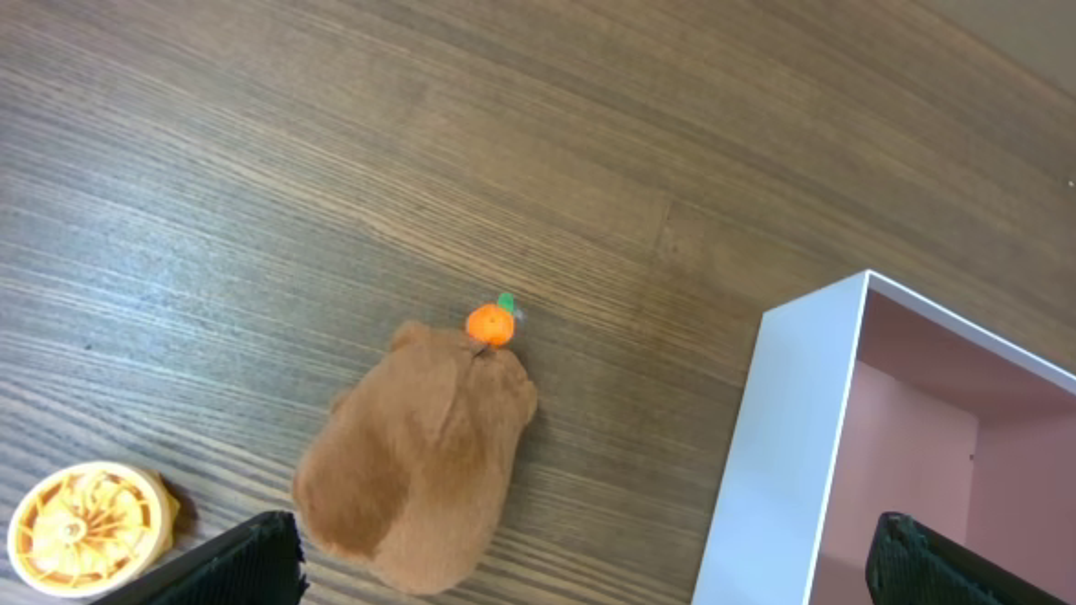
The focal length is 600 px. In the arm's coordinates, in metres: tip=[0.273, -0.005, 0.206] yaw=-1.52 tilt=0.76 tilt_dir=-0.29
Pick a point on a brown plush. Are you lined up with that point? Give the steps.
Brown plush: pixel (400, 479)
Going straight down, the gripper lands at: (469, 507)
Gap right in the picture ≈ -0.027 m
Gap up in the picture ≈ 0.010 m
Picture right, in the arm's axes = (cos(yaw), sin(yaw)) = (cos(-1.52), sin(-1.52)) = (0.051, -0.999)
Picture up, in the arm's axes = (-sin(yaw), cos(yaw)) = (0.999, 0.051)
Move = gap right × picture right + gap up × picture up = -0.027 × (0.051, -0.999) + 0.010 × (0.999, 0.051) = (0.009, 0.027) m
Target = tip + move = (0.273, -0.005) + (0.009, 0.027) = (0.282, 0.022) m
Length of the move = √(0.009² + 0.027²) = 0.028 m
Lined up (within 0.02 m)? 0.028 ≥ 0.02, so no
